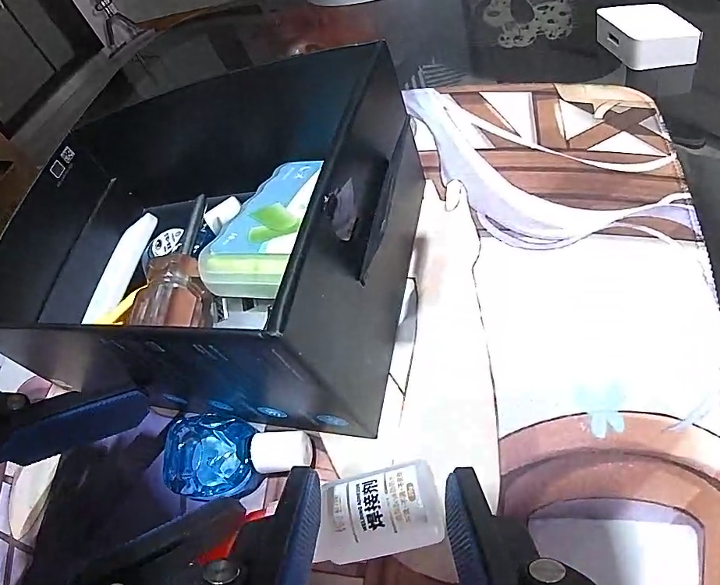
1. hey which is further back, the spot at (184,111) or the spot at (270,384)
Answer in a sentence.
The spot at (184,111) is the farther one.
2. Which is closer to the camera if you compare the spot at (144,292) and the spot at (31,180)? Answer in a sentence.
The spot at (144,292) is nearer.
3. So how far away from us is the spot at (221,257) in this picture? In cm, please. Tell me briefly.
Estimated at 15.8 cm.
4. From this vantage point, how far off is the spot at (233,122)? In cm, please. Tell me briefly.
19.8 cm, roughly.
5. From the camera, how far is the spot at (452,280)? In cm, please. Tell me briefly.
17.7 cm.
